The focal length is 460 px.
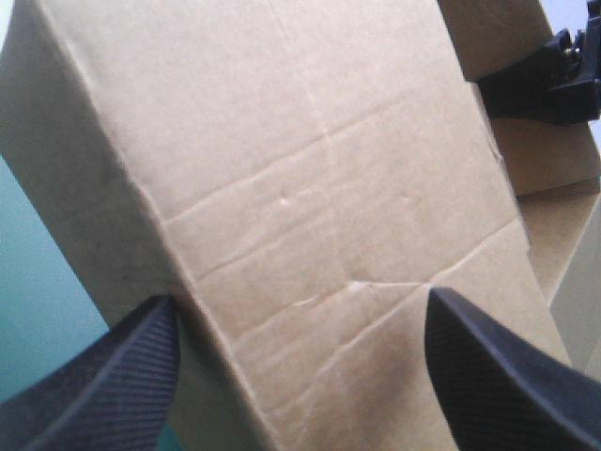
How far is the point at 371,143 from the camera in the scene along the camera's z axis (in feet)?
0.477

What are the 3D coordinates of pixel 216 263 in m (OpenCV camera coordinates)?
(-0.019, 0.015, 0.112)

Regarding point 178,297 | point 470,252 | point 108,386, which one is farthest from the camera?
point 470,252

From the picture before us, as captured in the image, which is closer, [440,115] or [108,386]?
[108,386]

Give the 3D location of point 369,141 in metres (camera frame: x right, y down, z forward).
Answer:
(0.023, -0.019, 0.145)

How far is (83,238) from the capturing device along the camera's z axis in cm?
15.3

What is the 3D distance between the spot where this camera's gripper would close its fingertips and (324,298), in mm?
11

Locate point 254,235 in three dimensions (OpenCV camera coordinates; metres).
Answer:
(-0.011, 0.008, 0.119)

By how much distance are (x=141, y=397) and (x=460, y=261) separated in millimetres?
111

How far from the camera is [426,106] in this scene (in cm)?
16.3

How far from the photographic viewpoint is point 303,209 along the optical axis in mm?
128

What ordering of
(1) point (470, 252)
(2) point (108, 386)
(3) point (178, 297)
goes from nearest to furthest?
(2) point (108, 386) < (3) point (178, 297) < (1) point (470, 252)

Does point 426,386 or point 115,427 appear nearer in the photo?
point 115,427

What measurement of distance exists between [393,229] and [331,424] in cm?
5.9

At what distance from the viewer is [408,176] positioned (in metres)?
0.153

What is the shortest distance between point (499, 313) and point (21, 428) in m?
0.150

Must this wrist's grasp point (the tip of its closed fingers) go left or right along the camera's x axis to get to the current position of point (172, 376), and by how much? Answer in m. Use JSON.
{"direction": "left", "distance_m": 0.032}

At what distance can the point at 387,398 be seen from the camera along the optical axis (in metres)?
0.134

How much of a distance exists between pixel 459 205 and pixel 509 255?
1.26 inches

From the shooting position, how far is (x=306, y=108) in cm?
13.3

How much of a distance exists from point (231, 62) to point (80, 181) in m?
0.053

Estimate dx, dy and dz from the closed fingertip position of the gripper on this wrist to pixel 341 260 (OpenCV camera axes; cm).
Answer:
(1.1, -1.5, 1.2)

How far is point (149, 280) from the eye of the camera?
0.404 feet

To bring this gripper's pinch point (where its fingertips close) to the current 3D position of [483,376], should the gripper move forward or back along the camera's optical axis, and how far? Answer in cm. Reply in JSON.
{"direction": "back", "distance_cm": 3.2}

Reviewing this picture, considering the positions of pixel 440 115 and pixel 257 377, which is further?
pixel 440 115

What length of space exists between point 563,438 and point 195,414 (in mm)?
117

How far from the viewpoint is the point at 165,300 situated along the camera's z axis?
0.366 ft
